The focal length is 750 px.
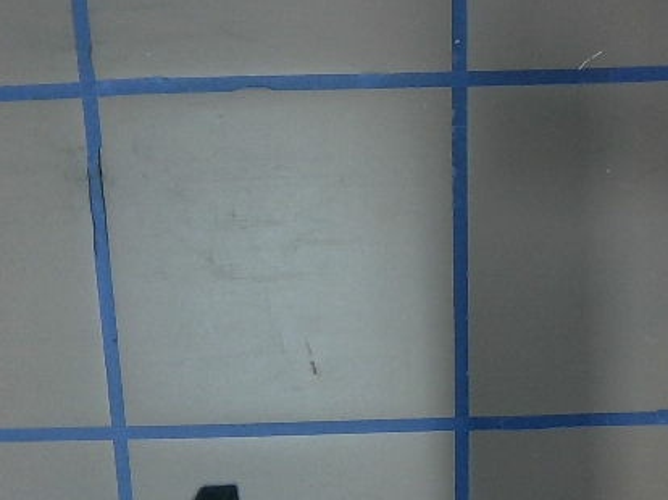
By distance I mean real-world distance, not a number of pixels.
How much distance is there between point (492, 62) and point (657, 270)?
0.180 m

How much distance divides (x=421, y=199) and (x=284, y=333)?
132 mm

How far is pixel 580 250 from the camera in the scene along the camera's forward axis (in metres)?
0.491

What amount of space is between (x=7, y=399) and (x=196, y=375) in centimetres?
13.3

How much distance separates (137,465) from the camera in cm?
54.8

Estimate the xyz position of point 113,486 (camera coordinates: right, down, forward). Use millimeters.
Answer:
(-155, 168, 553)

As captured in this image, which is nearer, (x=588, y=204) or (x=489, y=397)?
(x=588, y=204)

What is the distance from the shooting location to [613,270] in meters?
0.492

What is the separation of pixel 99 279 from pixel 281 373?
13.8 centimetres

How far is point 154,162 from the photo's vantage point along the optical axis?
0.502 meters

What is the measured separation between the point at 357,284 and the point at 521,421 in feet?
0.498

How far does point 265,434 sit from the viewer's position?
0.536 m

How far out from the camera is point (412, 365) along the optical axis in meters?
0.517

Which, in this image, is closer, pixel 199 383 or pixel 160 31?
pixel 160 31

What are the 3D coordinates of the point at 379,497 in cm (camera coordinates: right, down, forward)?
(3.3, 17.7, 53.9)

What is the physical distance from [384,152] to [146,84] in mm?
160

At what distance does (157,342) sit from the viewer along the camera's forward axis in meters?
0.528

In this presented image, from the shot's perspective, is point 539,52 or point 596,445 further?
point 596,445

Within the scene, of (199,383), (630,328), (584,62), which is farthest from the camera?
(199,383)

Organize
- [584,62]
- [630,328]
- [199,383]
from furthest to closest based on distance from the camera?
[199,383] → [630,328] → [584,62]

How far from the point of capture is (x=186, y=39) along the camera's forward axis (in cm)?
48.4

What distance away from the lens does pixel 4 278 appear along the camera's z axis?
52.7 centimetres

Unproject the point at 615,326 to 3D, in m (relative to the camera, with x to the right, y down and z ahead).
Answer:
(0.193, 0.053, 0.499)
